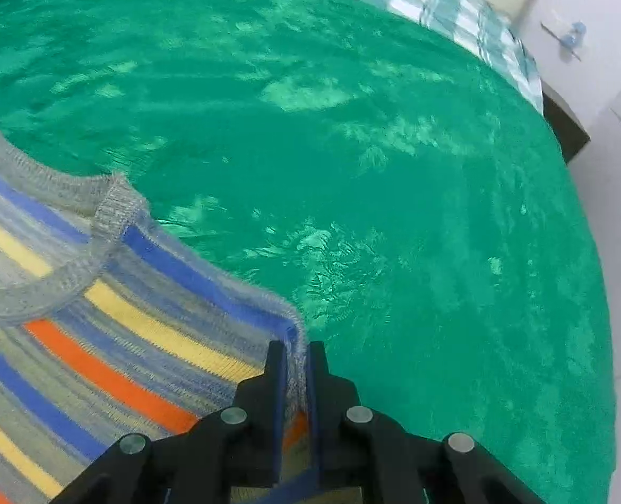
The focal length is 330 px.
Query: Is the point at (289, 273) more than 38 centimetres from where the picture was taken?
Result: No.
